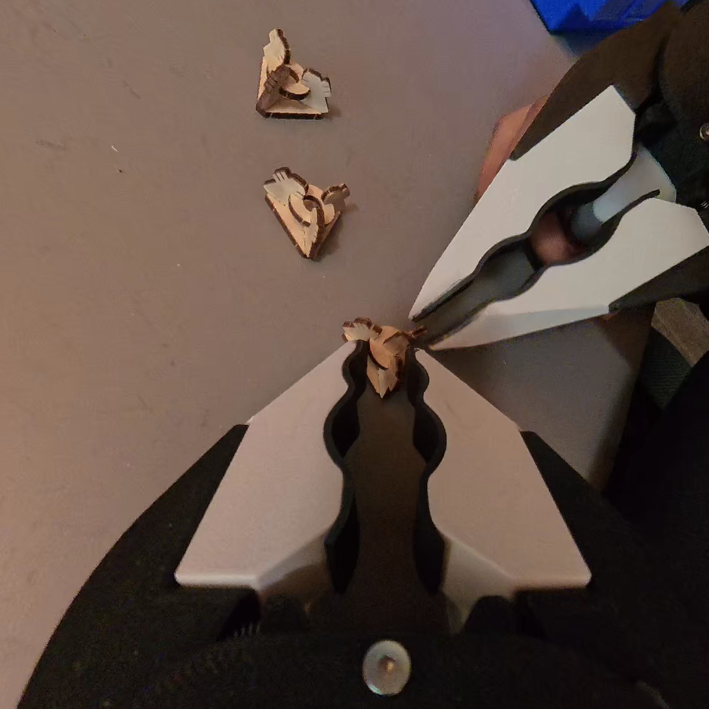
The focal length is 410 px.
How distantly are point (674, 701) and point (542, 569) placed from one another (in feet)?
0.07

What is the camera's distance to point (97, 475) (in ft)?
0.37

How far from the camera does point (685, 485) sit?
0.16 metres

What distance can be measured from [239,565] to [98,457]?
0.233 ft

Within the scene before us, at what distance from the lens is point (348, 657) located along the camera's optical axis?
0.05 metres

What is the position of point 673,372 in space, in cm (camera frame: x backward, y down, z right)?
(-36.7, 2.0, 31.4)

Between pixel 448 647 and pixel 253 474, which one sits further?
pixel 253 474

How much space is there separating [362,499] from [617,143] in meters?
0.15

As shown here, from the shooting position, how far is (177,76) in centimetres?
16.8

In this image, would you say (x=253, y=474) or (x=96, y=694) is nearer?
(x=96, y=694)

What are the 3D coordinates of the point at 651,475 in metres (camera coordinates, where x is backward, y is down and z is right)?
(-0.180, 0.060, 0.146)

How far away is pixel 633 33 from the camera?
0.453ft

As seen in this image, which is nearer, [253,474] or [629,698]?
[629,698]

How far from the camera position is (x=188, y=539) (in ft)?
0.23

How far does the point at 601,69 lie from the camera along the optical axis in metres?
0.14

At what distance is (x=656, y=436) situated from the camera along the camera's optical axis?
19.9cm

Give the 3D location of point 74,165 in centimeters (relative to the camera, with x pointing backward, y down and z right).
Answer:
(-14.1, -5.6, -8.4)

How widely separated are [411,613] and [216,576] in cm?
9.9

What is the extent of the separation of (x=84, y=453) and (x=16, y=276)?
0.05 metres

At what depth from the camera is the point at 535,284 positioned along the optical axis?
0.14m
